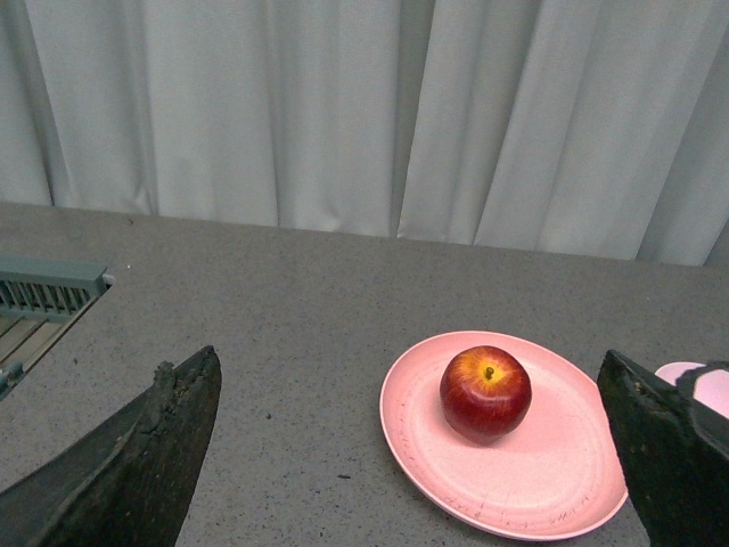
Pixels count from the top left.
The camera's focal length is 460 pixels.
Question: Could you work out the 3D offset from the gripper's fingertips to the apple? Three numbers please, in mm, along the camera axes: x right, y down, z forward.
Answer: 92, 78, 283

